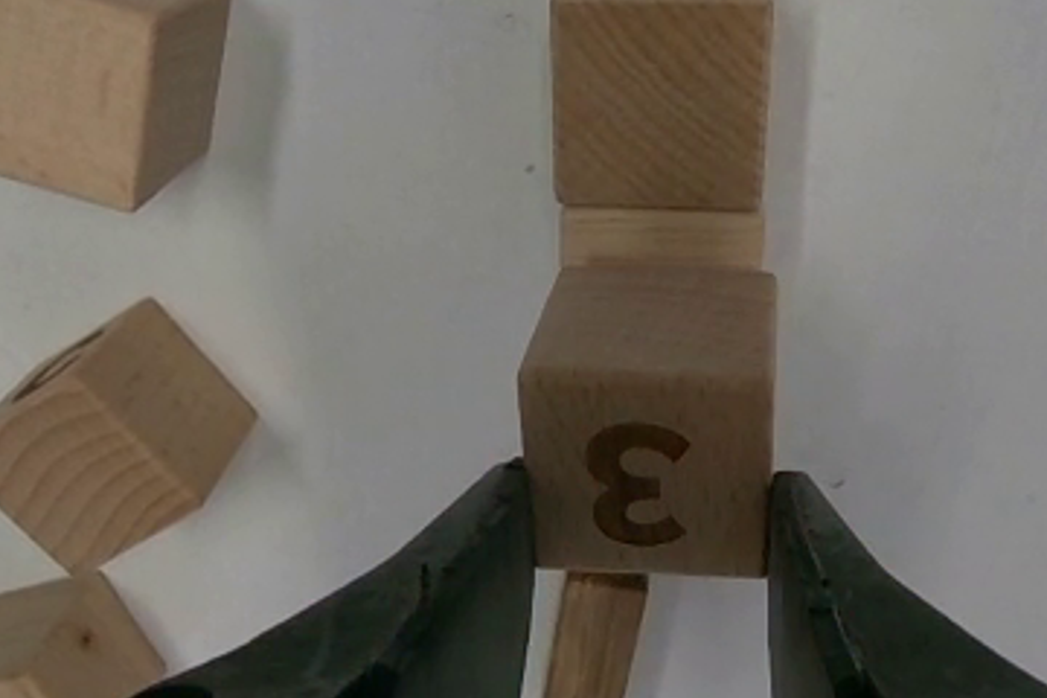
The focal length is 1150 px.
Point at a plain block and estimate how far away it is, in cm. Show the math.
Location: (658, 36)
Endpoints: (554, 81), (769, 87)
Size in pixels = sqrt((769 - 554)^2 + (87 - 81)^2) = 215 px
True size: about 2.9 cm
Depth = focal length * true size / size in pixels = 1150 * 2.9 / 215 = 15.5 cm
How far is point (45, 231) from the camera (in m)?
0.196
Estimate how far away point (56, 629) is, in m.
0.217
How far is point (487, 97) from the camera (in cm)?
18.5
